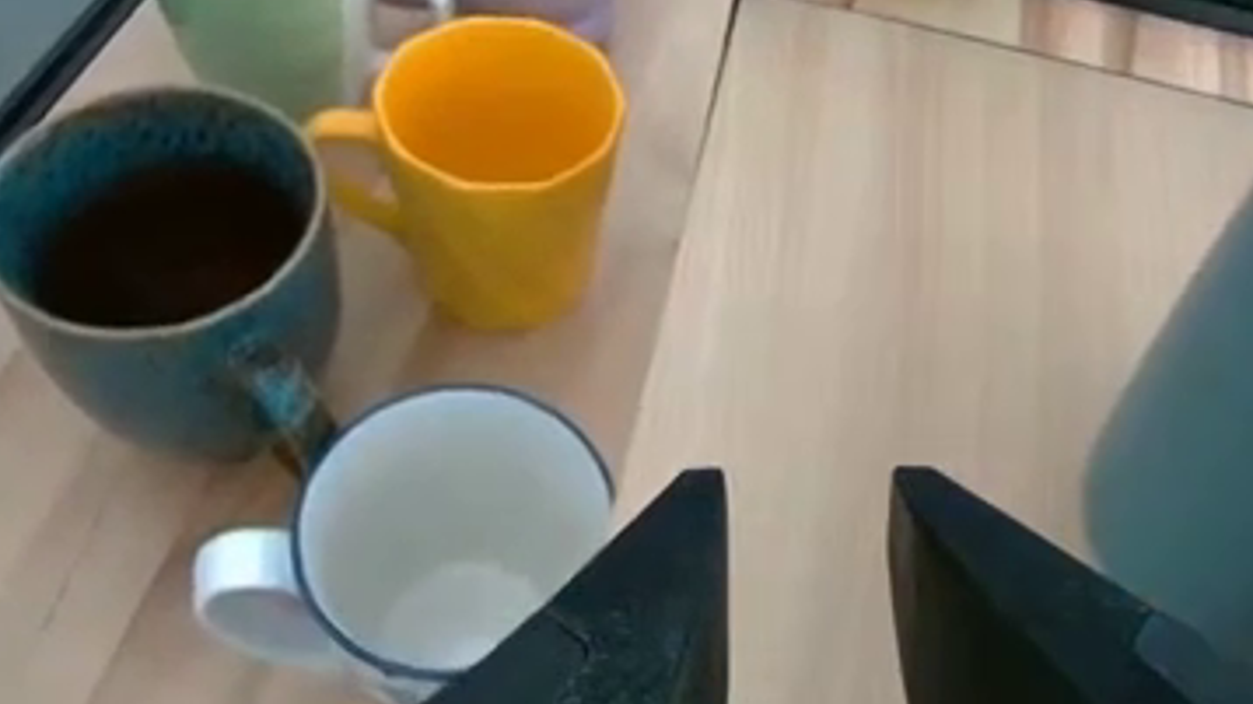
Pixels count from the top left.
**what is distance of the teal mug at [155, 260] to the camera**
From the look of it, the teal mug at [155, 260] is 39.6 centimetres from the camera.

**Planning a pinch grasp on the orange mug at [498, 103]: how wide is it?**
A gripper closing on the orange mug at [498, 103] needs an opening of about 10.3 centimetres.

**What is the true 3D distance from the orange mug at [498, 103] to the teal mug at [155, 260]?**
The straight-line distance between the orange mug at [498, 103] and the teal mug at [155, 260] is 13.6 centimetres.

